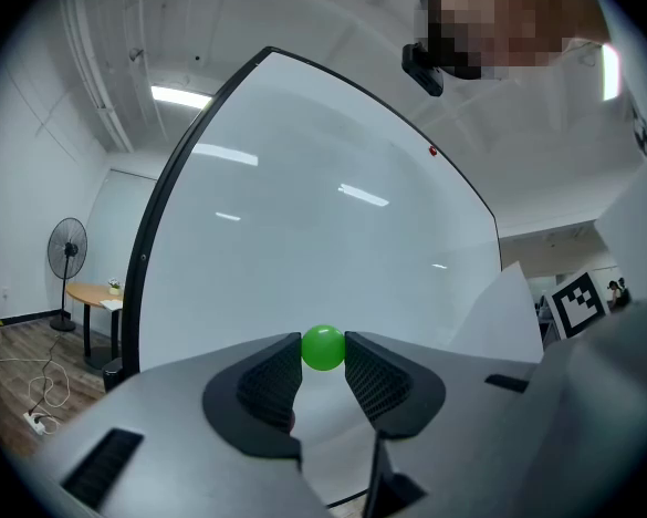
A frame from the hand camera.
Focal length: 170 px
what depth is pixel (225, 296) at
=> About 14.0 centimeters
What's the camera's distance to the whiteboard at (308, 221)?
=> About 18.3 centimeters
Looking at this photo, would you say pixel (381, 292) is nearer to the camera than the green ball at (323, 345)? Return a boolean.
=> False
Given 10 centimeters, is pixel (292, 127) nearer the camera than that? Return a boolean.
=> False
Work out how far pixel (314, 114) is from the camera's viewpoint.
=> About 20.7 centimeters
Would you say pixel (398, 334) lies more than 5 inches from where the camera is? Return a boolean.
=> True
